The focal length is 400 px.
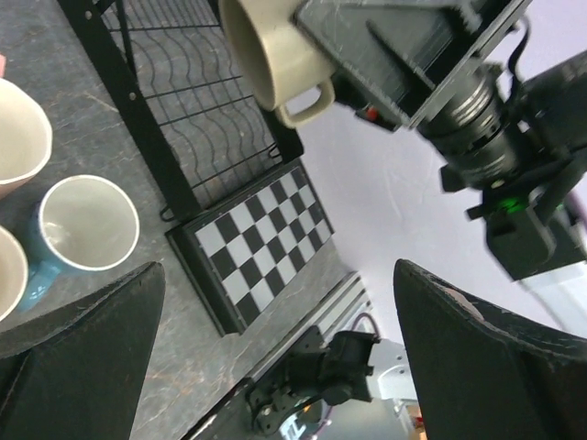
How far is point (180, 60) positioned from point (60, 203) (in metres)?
0.31

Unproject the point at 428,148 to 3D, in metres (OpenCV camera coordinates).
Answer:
(0.239, -0.128, 0.709)

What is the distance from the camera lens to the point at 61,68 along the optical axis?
0.44 meters

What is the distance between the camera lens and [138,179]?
1.588ft

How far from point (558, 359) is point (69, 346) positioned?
0.09 meters

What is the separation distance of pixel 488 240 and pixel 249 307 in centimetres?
31.8

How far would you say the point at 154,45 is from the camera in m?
0.53

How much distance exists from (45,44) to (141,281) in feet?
1.45

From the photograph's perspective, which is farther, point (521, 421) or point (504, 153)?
point (504, 153)

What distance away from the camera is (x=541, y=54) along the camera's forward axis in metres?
0.60

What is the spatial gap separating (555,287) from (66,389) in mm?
355

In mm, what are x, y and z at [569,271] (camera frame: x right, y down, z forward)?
(214, 40, 311)

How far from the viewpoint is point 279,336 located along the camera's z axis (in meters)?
0.61

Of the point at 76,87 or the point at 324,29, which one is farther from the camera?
the point at 76,87

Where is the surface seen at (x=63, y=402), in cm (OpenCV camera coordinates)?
(-4.7, 3.8, 7.9)

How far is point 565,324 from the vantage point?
1.132 ft

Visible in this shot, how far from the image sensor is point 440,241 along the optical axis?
0.75 meters

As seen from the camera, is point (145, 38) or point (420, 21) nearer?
point (420, 21)

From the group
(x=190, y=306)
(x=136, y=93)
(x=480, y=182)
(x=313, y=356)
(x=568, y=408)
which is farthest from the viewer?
(x=313, y=356)

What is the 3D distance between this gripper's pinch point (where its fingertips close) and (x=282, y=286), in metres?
0.45

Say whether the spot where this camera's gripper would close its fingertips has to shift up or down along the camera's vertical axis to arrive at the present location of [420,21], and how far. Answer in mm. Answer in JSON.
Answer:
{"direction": "up", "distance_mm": 121}

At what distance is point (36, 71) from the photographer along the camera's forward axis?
41.7 cm

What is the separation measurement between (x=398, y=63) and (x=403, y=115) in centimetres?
2.7

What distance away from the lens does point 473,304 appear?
100 millimetres

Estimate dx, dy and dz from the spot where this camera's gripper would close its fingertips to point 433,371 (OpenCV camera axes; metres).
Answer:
(0.045, 0.023, -0.038)

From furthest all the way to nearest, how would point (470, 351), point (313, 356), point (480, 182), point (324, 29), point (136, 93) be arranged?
point (313, 356)
point (136, 93)
point (480, 182)
point (324, 29)
point (470, 351)

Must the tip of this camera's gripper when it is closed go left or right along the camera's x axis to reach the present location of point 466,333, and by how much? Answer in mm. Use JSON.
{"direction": "right", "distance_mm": 46}
